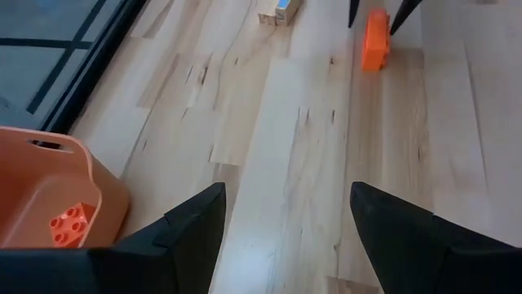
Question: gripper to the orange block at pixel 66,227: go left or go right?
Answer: left

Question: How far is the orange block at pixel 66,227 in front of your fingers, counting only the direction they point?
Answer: 105 mm

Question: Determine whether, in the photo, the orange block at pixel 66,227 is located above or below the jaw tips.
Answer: below

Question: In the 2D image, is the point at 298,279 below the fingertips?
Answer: yes

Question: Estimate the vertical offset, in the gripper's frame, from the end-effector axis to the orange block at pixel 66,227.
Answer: 95 mm down

